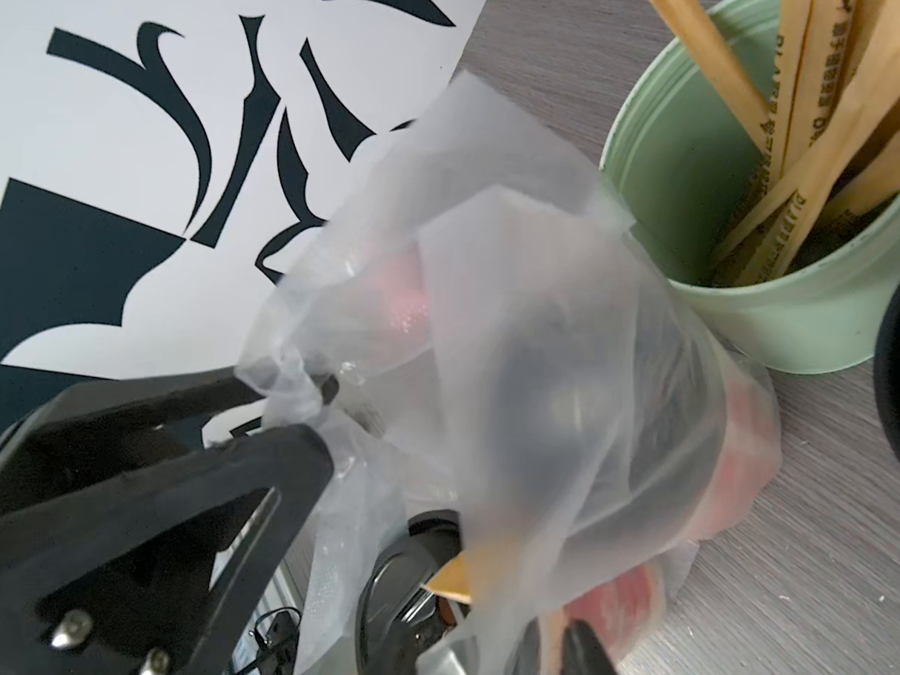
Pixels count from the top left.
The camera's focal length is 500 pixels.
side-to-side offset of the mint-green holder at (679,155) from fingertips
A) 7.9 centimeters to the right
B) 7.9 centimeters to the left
A)
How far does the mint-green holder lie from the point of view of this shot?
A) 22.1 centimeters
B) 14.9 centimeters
A)
